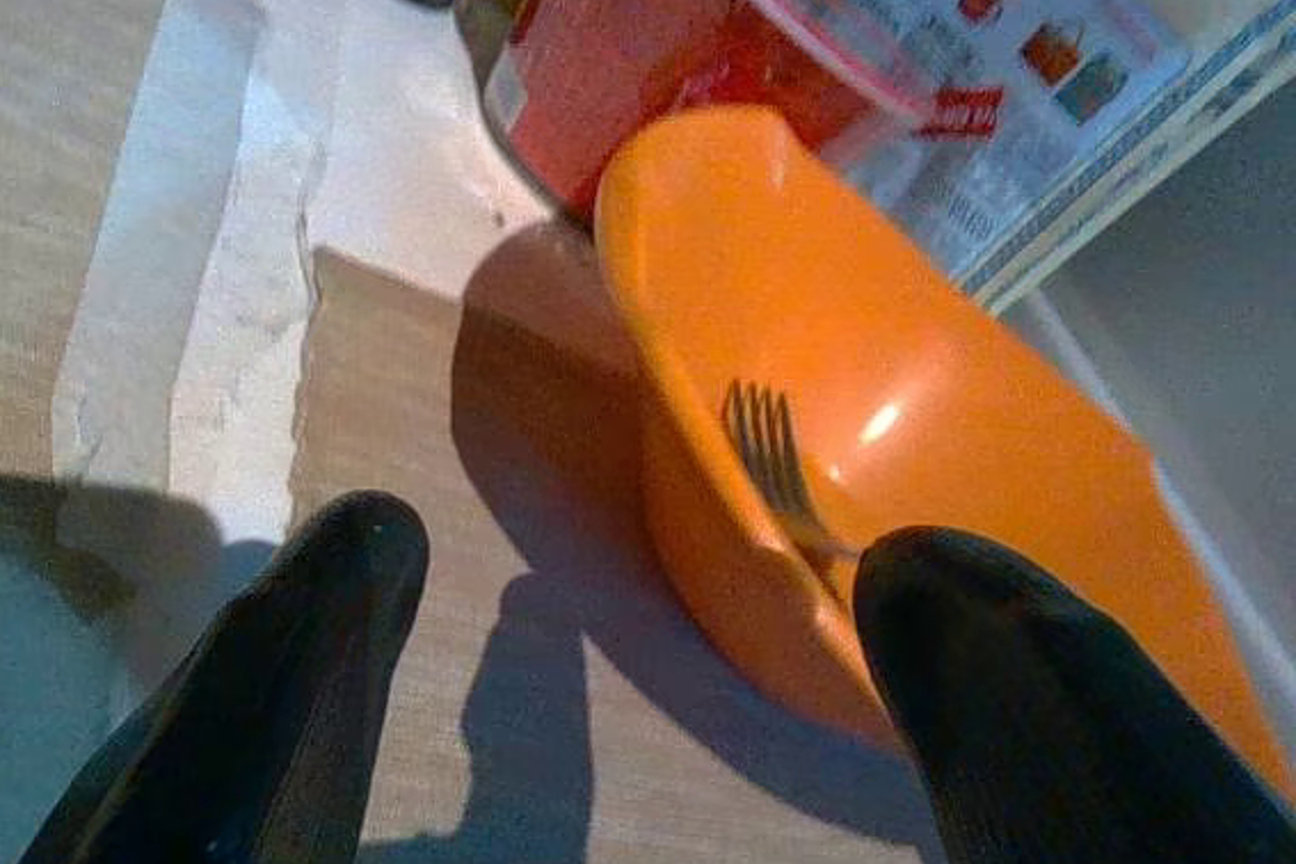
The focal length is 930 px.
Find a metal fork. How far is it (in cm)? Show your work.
Location: (760, 426)
Opposite edges: (740, 382), (823, 556)
Size in pixels = sqrt((823 - 740)**2 + (556 - 382)**2) = 193 px
Real size ~ 4.9 cm
Depth = focal length * real size / size in pixels = 930 * 4.9 / 193 = 23.6 cm
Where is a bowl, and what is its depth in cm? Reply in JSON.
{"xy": [933, 414], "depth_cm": 24.5}
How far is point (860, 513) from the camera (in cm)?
24.6
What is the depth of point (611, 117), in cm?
25.1
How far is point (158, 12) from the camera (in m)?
0.21
